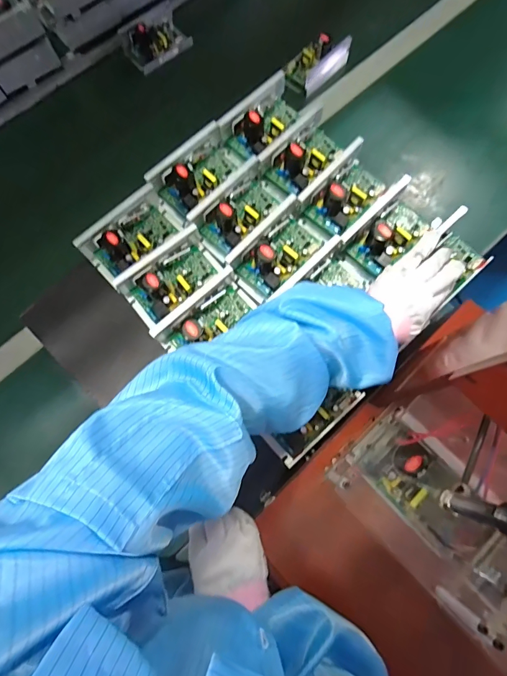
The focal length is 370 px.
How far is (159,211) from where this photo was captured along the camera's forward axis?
21.29 inches

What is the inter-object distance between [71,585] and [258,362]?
0.604 feet

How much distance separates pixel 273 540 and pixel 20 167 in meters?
0.90

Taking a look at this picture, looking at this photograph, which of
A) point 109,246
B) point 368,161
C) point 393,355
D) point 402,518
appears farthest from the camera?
point 368,161

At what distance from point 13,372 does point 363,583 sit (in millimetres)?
613

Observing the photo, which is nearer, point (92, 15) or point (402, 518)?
point (402, 518)

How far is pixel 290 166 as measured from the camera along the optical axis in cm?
52.1

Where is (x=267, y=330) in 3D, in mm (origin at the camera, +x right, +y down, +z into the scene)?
(12, -7, 324)

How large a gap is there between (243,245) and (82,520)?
0.37m

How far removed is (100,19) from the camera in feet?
2.51

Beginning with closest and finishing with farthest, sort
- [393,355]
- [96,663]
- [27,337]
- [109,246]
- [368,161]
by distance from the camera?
[96,663] → [393,355] → [109,246] → [27,337] → [368,161]

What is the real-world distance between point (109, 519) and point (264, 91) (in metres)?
0.58

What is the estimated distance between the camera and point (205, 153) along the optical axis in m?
0.54

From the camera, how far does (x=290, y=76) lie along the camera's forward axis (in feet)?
2.49

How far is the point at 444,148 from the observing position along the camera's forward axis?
720 mm

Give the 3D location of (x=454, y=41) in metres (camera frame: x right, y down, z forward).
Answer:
(0.411, -0.607, 0.758)

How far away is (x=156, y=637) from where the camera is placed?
206 mm

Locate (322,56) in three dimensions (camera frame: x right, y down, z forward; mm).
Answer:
(138, -559, 738)

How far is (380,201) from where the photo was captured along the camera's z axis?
492mm

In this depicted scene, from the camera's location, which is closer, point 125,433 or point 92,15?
point 125,433

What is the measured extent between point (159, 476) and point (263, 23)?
126.1 centimetres

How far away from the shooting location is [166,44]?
0.79 meters

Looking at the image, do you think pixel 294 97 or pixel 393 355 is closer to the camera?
pixel 393 355
